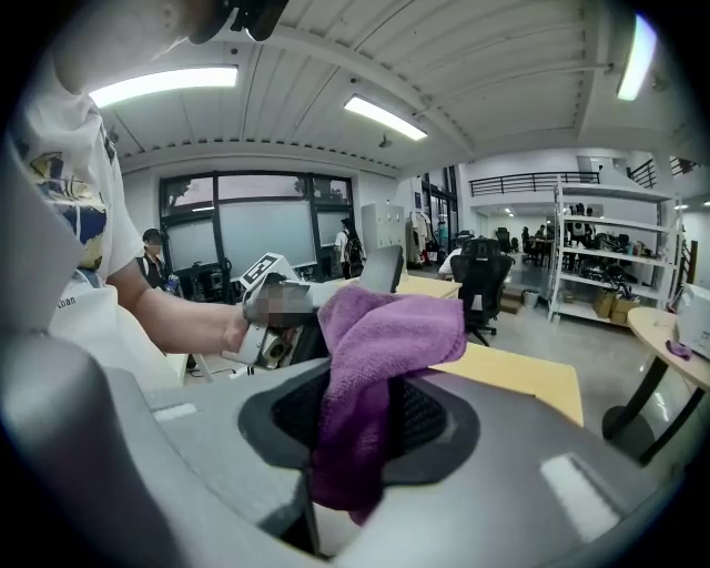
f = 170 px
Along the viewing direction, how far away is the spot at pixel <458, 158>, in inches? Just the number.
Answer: 99.3
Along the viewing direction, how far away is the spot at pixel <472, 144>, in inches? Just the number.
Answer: 85.7
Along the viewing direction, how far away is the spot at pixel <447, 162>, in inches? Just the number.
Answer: 107.3
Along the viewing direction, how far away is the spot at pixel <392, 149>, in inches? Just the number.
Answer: 105.8
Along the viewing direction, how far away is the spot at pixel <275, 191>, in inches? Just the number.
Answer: 102.2
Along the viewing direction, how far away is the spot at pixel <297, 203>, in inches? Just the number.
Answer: 112.9
